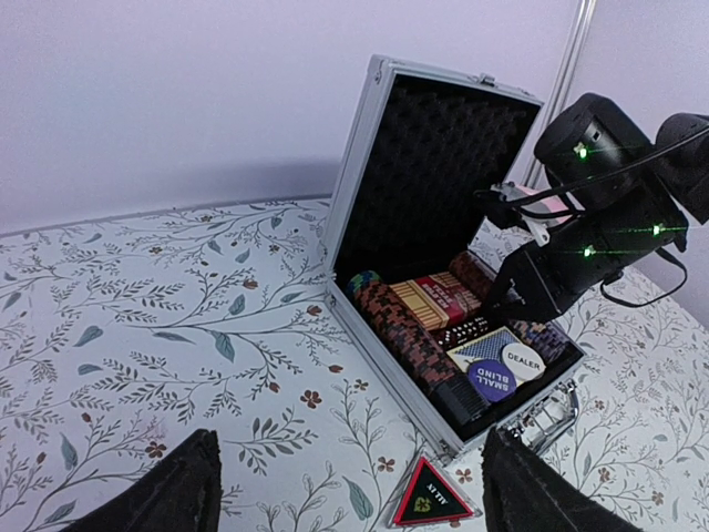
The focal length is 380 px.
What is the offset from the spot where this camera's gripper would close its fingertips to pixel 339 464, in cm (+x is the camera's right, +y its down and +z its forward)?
(-0.9, 9.4, 15.0)

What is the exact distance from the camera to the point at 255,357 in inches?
12.21

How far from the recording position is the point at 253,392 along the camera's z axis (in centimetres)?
28.0

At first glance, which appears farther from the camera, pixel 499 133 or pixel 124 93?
pixel 124 93

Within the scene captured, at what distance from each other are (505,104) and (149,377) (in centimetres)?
39.8

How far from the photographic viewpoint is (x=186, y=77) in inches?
16.22

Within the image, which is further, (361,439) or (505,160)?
(505,160)

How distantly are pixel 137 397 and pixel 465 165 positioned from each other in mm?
368

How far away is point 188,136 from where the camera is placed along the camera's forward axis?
460 millimetres

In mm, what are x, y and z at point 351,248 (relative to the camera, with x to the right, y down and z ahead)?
(1, -11, 361)

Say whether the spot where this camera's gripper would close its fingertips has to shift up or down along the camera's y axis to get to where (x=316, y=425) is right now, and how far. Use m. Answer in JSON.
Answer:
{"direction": "down", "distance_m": 0.073}

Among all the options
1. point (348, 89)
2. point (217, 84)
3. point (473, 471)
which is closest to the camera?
point (473, 471)

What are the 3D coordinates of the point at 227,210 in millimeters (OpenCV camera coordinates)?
(-170, -70, 499)

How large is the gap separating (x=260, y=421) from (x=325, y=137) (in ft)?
1.424

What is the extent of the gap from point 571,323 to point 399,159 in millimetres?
321

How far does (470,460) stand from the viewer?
0.851 feet

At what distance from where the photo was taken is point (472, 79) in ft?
0.915

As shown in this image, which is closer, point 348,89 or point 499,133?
point 499,133

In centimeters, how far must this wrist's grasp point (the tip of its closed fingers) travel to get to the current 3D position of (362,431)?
19.4

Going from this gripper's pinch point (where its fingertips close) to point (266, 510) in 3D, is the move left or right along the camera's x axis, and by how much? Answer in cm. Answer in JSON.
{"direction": "left", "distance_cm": 5.5}

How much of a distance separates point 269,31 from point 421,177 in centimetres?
29.5

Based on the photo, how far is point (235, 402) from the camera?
10.59 inches

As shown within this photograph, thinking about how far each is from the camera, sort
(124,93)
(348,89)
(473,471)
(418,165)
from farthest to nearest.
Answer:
1. (348,89)
2. (124,93)
3. (418,165)
4. (473,471)

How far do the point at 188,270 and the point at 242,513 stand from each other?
0.261 metres

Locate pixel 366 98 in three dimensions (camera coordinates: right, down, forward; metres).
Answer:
(0.011, -0.123, 0.267)

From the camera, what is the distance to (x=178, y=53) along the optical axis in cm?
38.9

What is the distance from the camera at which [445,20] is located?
528mm
